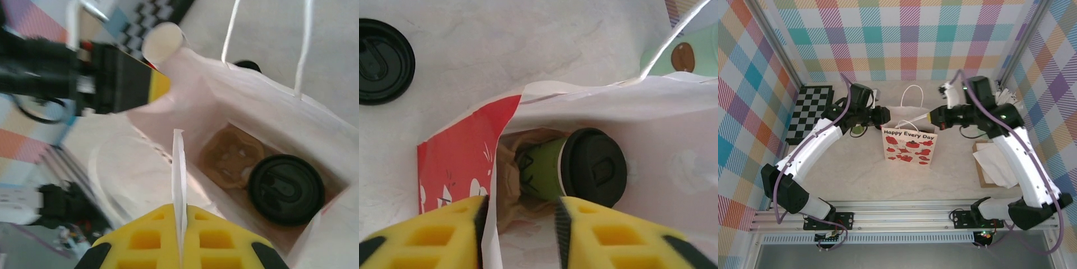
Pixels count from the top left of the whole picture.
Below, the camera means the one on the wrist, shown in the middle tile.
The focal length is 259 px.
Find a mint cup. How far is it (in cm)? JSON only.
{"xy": [703, 52], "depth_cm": 43.0}
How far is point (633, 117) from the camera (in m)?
0.260
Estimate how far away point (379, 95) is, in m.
0.277
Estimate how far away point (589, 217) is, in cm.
7.3
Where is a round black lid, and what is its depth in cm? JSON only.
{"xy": [365, 61], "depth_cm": 27.9}
